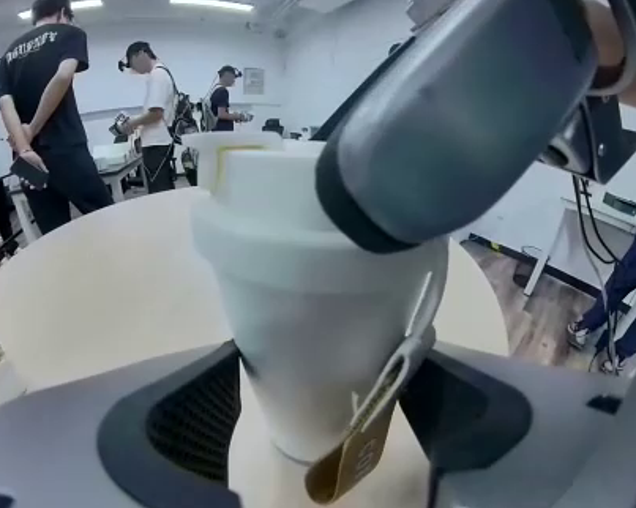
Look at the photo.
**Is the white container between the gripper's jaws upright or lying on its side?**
It is standing upright.

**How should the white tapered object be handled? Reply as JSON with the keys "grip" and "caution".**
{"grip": "hold it gently around the sides of the body", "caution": "keep it level and avoid snagging the hanging tag"}

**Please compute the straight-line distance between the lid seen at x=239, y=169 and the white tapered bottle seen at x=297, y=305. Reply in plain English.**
Straight-line distance, the lid seen at x=239, y=169 to the white tapered bottle seen at x=297, y=305: 33 mm.

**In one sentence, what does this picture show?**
A robotic gripper holds a white tapered container with a tag over a pale round table, while several people stand in the bright room behind it.

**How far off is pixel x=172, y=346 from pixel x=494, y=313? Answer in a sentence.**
The straight-line distance between pixel x=494, y=313 and pixel x=172, y=346 is 373 mm.

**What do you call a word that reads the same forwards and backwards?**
A palindrome

